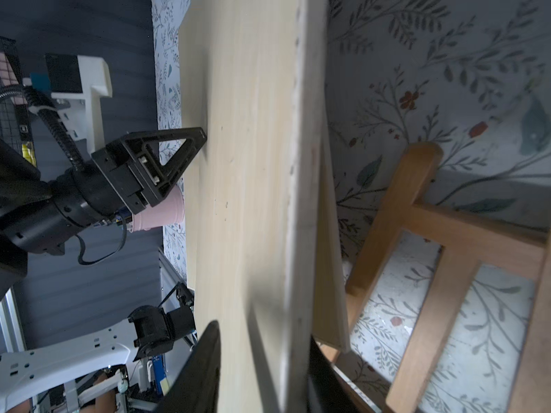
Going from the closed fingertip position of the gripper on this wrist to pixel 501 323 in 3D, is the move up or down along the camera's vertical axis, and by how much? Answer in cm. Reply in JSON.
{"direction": "down", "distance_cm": 2.1}

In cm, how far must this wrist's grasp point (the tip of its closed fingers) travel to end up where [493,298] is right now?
16.4

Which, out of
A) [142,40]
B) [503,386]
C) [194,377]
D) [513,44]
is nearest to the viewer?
[194,377]

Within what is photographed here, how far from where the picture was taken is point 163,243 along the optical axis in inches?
28.28

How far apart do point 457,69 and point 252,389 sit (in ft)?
0.69

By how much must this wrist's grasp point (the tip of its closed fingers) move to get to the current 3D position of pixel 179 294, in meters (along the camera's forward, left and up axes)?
(0.520, 0.255, -0.174)

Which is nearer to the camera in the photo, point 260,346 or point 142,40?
point 260,346

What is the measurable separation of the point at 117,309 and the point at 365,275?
869 mm

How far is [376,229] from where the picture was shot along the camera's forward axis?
18.4 cm

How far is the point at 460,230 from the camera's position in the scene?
147 millimetres

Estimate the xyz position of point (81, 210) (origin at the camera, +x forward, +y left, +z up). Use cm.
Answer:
(22.1, 19.7, -0.4)

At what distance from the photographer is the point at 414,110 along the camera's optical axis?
7.15 inches

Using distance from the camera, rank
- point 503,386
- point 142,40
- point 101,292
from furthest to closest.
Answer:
point 101,292
point 142,40
point 503,386

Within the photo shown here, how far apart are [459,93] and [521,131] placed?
0.04 metres

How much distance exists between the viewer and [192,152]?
0.792ft

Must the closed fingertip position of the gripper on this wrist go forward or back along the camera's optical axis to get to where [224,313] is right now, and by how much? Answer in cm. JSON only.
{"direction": "forward", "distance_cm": 4.6}

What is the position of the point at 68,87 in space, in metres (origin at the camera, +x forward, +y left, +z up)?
(0.194, 0.188, 0.101)

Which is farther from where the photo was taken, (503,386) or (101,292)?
(101,292)

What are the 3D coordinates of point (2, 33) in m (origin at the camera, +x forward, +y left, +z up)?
(0.423, 0.556, 0.330)

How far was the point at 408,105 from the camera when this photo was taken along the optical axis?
0.604ft

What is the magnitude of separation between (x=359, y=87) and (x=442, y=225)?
12.6cm

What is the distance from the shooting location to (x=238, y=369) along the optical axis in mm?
109

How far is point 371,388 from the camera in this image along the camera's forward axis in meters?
0.24

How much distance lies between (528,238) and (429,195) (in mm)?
60

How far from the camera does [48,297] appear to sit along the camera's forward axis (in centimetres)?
61.1

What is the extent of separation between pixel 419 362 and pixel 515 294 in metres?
0.08

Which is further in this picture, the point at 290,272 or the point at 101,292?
the point at 101,292
